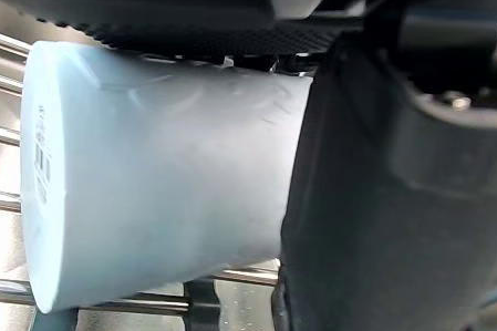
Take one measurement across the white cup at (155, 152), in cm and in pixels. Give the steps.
Real span ≈ 5.8 cm
Opposite edges: (134, 292), (169, 65)
Apparent span = sqrt((169 - 134)^2 + (292 - 65)^2) = 230 px
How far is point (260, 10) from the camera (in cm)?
5.4
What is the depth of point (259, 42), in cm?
7.5
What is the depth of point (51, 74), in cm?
7.4
